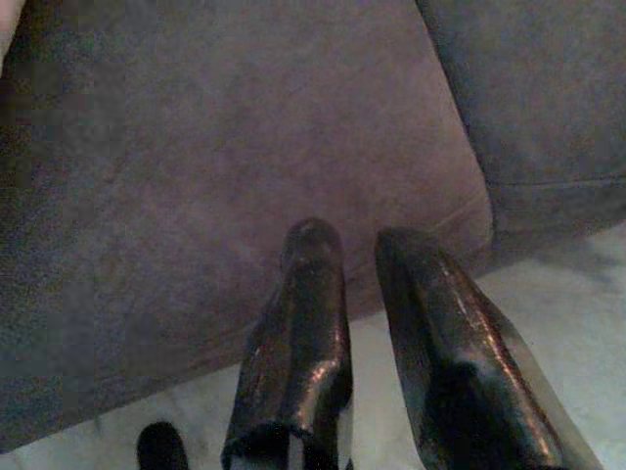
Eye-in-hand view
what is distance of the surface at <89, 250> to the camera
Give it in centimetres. approx. 24.4 centimetres
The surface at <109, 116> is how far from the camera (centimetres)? approx. 26.5 centimetres
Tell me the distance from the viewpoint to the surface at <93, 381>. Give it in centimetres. approx. 25.5 centimetres
